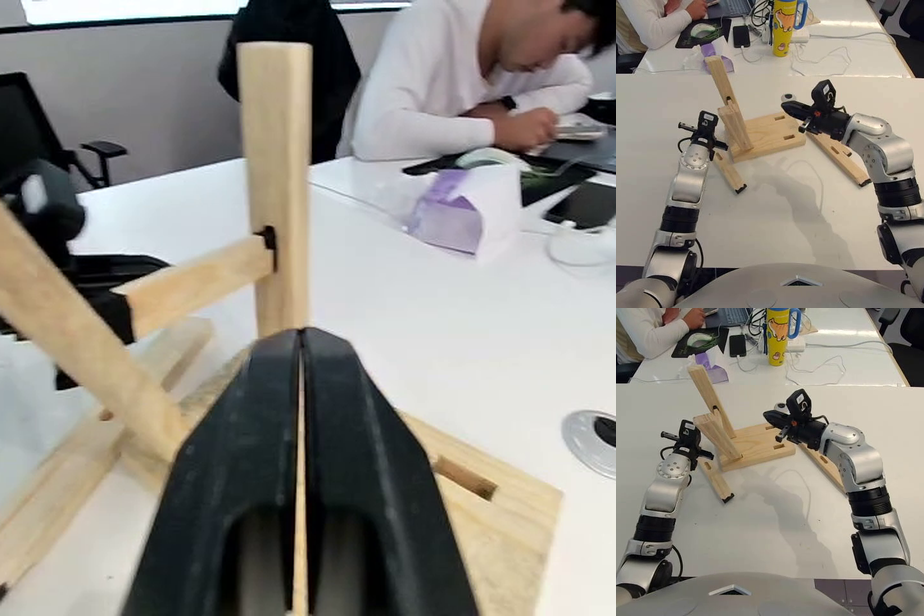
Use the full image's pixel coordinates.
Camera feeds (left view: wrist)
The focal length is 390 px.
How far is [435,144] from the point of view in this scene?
2.661 feet

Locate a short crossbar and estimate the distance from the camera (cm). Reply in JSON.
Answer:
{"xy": [194, 287], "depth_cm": 22.2}

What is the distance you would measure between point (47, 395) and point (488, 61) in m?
1.111

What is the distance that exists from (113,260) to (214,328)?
0.136 metres

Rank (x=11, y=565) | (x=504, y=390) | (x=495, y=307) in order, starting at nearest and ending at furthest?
(x=11, y=565) → (x=504, y=390) → (x=495, y=307)

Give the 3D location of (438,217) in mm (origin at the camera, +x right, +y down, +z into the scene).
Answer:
(164, -114, 509)

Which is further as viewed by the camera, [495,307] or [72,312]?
[495,307]

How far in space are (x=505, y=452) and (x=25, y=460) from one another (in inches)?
13.05

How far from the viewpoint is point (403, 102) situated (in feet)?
2.656

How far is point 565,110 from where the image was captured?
3.484ft

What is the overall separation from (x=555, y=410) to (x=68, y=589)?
0.345 meters

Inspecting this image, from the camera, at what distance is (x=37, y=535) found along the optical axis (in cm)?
20.3

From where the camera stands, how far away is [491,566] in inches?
7.81

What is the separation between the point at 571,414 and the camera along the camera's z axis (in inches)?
11.97

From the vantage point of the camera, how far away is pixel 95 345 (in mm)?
169

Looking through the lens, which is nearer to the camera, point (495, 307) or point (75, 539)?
point (75, 539)

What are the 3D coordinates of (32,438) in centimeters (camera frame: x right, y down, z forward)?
(-19.8, 9.4, 26.9)

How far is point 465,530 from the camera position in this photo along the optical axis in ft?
0.697
